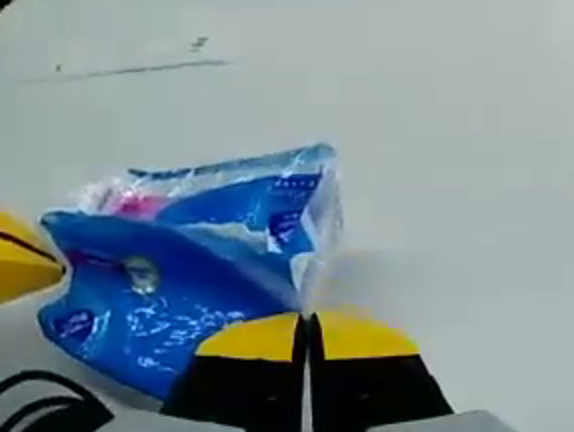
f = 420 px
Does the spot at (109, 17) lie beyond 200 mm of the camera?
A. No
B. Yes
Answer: B
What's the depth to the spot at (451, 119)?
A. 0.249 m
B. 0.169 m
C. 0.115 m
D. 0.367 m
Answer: A
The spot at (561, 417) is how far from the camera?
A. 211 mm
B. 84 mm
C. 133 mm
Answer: C
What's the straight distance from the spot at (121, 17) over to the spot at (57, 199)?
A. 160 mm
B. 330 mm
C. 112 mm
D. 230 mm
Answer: B
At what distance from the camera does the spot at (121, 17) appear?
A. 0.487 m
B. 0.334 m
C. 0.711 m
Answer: A
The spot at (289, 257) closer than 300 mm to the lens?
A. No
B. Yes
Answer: B
